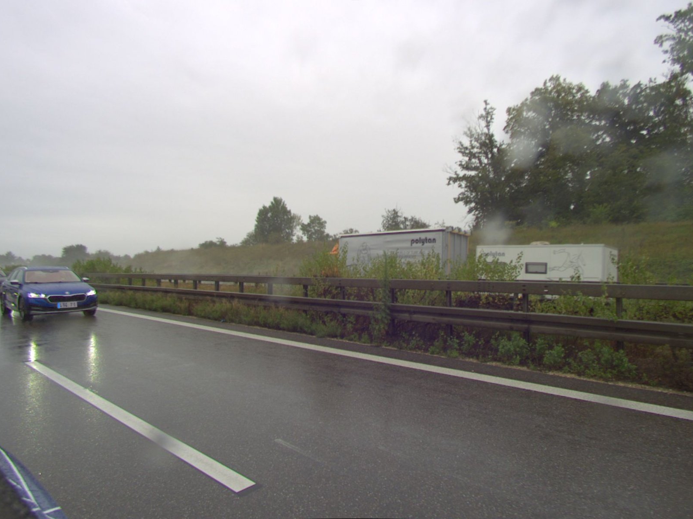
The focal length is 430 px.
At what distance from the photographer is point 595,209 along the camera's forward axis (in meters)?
35.8

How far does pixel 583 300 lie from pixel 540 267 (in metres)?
13.6

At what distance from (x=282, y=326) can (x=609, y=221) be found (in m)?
34.6

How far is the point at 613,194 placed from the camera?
40681 millimetres

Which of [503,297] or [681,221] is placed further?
[681,221]

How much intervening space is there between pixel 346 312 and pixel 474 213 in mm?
46993

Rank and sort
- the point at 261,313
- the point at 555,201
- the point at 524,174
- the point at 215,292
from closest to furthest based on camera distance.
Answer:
the point at 261,313 < the point at 215,292 < the point at 555,201 < the point at 524,174

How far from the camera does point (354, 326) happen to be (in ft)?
31.0

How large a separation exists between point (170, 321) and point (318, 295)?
414 cm

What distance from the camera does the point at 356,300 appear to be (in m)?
9.44

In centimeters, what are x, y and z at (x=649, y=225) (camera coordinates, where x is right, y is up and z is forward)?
(2261, 243, 3163)

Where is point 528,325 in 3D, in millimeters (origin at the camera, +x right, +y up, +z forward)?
(2726, -957, 6391)

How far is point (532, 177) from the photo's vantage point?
50.6 meters

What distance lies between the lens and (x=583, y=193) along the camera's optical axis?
143ft

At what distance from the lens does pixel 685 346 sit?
18.1 ft

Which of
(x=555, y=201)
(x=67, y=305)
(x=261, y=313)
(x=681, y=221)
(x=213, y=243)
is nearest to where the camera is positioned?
(x=261, y=313)

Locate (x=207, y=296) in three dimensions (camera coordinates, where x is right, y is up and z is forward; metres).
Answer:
(-4.05, -1.05, 12.71)

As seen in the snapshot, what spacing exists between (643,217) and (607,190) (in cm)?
419

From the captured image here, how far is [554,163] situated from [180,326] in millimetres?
48838

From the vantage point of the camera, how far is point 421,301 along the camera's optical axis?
8.35 metres

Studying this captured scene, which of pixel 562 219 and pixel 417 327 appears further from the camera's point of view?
pixel 562 219

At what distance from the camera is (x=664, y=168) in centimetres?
4053

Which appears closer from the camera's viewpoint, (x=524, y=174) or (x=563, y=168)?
(x=563, y=168)
